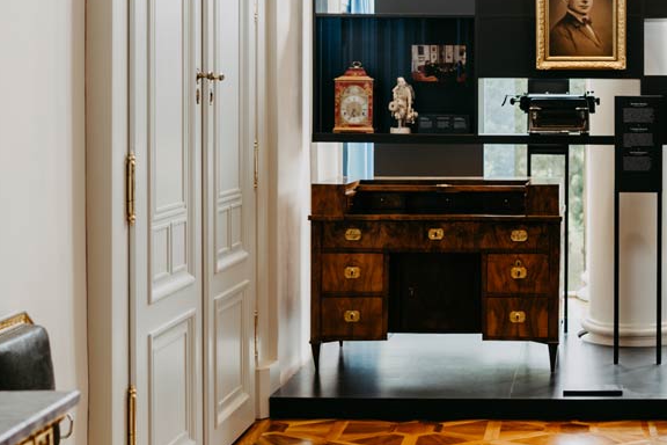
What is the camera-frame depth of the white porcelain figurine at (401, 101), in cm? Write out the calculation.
Edge pixels: (399, 76), (405, 133)
Physical span across the line of sight ≈ 32.6 cm
Span in the image = √((405 - 399)² + (133 - 76)²) = 57 px
Focal length ≈ 1120 px
Depth = focal length × physical span / span in the image = 1120 × 32.6 / 57 = 640.6 cm
